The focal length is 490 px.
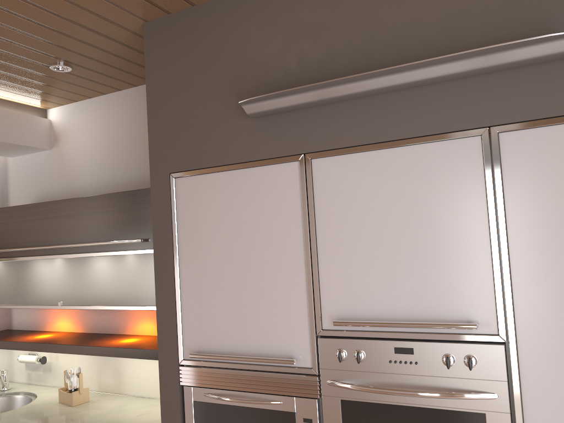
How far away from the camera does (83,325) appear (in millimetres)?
3011

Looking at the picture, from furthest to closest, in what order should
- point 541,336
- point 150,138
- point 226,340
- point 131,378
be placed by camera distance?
point 131,378 > point 150,138 > point 226,340 > point 541,336

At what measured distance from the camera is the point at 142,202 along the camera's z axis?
2.41 meters

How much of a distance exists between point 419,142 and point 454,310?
1.73ft

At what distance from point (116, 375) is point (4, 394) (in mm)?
798

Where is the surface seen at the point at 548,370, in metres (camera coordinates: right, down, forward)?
(0.75, 0.44, 1.37)

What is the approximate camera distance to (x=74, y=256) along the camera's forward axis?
8.59 feet

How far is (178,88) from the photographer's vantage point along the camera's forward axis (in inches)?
77.4

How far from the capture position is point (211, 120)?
1.89 meters

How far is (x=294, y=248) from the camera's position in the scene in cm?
173

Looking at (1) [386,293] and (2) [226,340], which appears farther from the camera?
(2) [226,340]

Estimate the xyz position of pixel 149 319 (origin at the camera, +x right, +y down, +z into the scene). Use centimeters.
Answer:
(-75, 62, 278)

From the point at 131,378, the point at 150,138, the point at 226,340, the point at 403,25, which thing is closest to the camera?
the point at 403,25

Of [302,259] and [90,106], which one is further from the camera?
[90,106]

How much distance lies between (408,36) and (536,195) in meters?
0.63

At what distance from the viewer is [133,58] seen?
2.44m

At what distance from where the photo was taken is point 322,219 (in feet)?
5.52

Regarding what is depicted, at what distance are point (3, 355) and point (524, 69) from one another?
11.4 ft

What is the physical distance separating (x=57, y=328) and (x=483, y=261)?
8.84ft

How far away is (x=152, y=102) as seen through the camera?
203 centimetres

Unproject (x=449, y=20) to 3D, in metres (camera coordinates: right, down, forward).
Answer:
(0.52, -0.59, 1.50)

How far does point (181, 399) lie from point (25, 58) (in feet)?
5.75

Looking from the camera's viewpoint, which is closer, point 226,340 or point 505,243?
point 505,243
